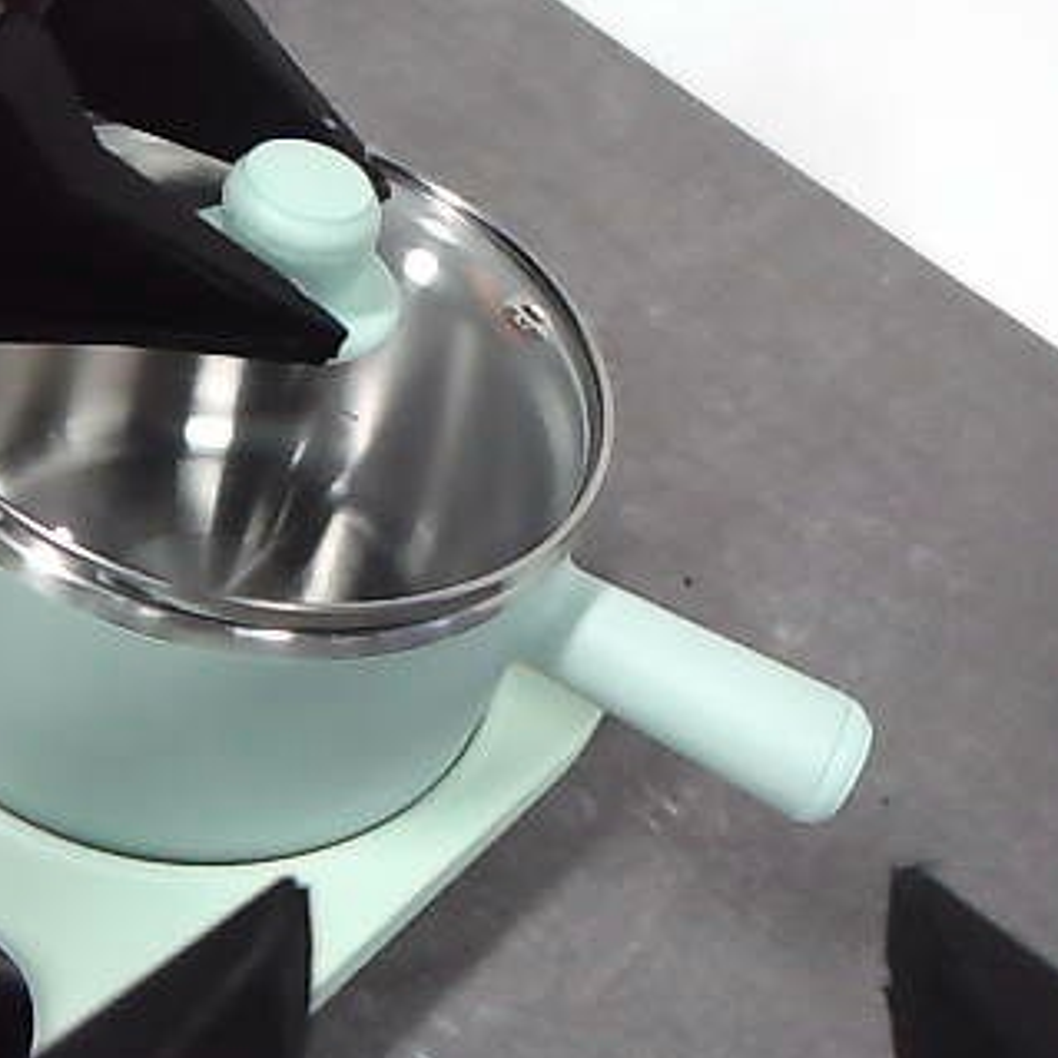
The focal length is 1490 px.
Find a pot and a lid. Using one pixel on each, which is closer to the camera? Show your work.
Pot: at (207, 605), depth ≈ 27.6 cm
Lid: at (87, 479), depth ≈ 36.4 cm
Compare the depths: 27.6 < 36.4
Closer: pot
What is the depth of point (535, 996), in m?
0.407
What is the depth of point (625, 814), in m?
0.458
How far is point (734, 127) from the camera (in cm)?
76.7
